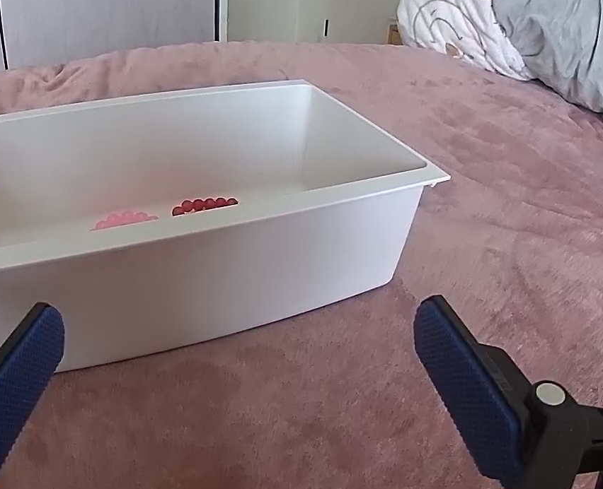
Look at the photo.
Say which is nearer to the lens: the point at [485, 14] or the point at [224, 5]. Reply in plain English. Should be the point at [485, 14].
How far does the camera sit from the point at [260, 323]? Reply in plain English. Estimated at 26.9 centimetres.
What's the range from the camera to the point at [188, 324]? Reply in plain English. Around 23.5 centimetres.
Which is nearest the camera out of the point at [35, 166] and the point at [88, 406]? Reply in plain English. The closer one is the point at [88, 406].
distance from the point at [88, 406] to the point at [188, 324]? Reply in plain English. ~7.4 centimetres
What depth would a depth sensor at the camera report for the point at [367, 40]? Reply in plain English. Maybe 222.8 centimetres.
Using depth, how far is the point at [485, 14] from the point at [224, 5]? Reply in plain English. Around 124.4 centimetres, point to point.
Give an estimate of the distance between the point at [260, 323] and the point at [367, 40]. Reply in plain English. Just about 232.2 centimetres.
